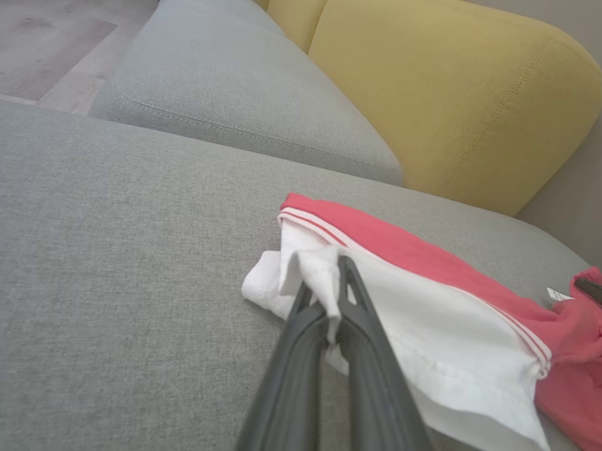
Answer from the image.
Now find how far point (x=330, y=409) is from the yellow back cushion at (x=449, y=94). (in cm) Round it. 66 cm
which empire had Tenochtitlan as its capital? Tenochtitlan was the capital of the Aztec Empire.
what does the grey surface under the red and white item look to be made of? woven upholstery fabric
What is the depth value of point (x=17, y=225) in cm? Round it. 17 cm
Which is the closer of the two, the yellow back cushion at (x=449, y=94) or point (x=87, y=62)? the yellow back cushion at (x=449, y=94)
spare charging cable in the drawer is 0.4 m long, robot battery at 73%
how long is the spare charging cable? 0.4 m
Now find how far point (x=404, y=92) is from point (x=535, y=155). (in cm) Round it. 33 cm
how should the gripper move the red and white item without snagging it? pinch an edge, lift slowly
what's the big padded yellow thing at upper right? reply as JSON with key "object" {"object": "sofa back cushion"}
